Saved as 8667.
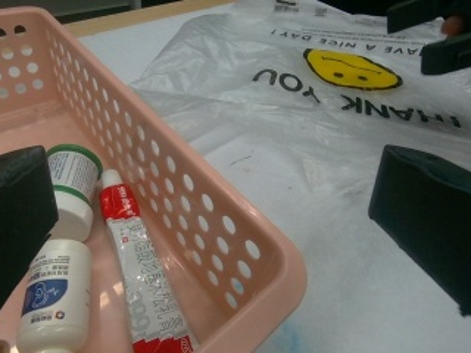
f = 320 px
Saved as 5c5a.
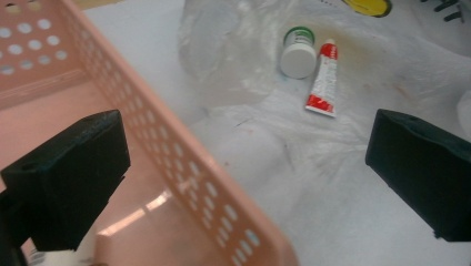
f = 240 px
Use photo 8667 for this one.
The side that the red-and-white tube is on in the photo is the left.
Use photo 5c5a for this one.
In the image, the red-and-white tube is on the right.
